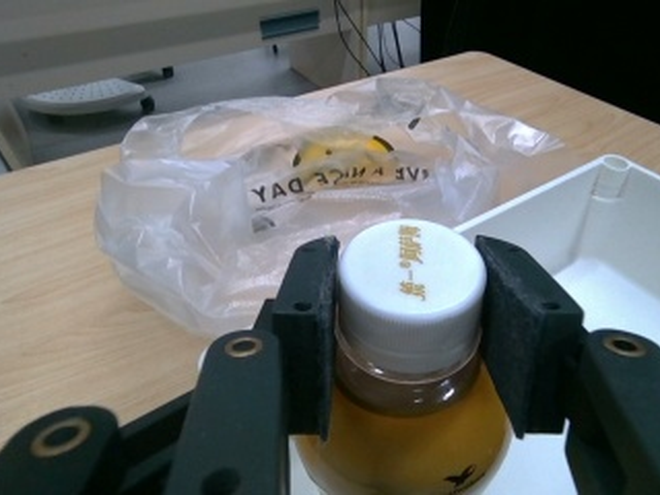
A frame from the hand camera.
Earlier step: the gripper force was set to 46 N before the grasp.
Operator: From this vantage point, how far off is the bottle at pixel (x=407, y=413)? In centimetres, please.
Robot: 8.9
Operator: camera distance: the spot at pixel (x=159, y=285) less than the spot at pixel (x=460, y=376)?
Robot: No
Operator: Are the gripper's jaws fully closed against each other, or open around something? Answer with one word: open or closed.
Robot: Open
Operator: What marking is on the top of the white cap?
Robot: It has gold-coloured characters printed on it.
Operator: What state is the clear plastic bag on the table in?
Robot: Crumpled and lying down
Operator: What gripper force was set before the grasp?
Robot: The gripper force was set to 46 N.
